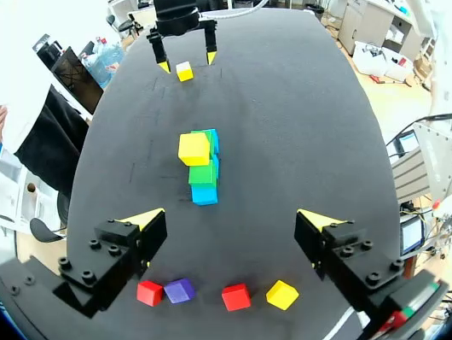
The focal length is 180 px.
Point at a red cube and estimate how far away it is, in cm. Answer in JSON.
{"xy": [235, 296], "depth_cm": 17.1}
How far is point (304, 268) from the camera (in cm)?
19.9
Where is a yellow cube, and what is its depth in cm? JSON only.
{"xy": [194, 149], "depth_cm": 20.2}
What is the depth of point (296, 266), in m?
0.202
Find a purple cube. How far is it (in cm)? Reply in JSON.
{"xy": [179, 291], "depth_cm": 17.6}
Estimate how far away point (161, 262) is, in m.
0.221
